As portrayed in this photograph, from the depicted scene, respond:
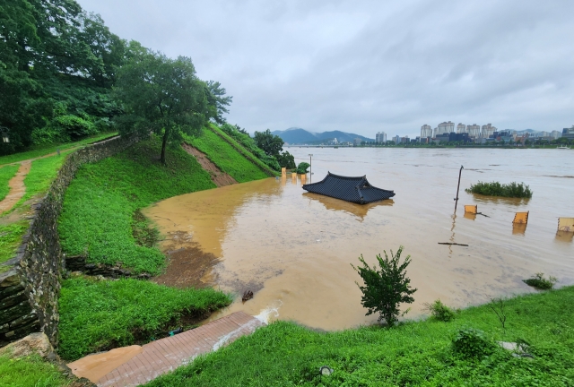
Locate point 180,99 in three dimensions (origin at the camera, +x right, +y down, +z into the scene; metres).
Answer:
(-8.66, -7.64, 20.69)

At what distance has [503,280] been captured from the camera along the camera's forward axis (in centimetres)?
997

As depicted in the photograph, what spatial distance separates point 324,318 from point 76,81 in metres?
33.1

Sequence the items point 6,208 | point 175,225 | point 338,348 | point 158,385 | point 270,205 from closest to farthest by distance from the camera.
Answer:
1. point 158,385
2. point 338,348
3. point 6,208
4. point 175,225
5. point 270,205

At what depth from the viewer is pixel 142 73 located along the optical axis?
65.3 ft

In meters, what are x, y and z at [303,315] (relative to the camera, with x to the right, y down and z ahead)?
(0.50, 3.72, 7.71)

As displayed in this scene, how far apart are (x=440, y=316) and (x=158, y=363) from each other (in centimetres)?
720

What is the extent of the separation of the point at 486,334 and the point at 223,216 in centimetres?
1549

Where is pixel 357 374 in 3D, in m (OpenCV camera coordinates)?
(1.07, 2.75, 3.86)

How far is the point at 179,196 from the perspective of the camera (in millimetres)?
22203

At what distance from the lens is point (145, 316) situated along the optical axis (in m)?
6.40

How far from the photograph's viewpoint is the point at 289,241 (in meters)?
13.6

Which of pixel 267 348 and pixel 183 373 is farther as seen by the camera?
pixel 267 348

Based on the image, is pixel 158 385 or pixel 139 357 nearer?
pixel 158 385

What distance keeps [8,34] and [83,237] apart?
18.4 m

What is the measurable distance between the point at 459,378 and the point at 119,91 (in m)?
24.6

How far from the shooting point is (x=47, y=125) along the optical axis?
19203 millimetres

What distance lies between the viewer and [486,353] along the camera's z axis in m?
3.92

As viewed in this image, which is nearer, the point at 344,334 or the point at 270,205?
the point at 344,334

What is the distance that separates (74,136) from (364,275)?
25.2m

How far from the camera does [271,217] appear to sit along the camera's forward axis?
1811 centimetres

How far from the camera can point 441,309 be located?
7215mm

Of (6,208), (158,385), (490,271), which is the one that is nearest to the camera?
(158,385)
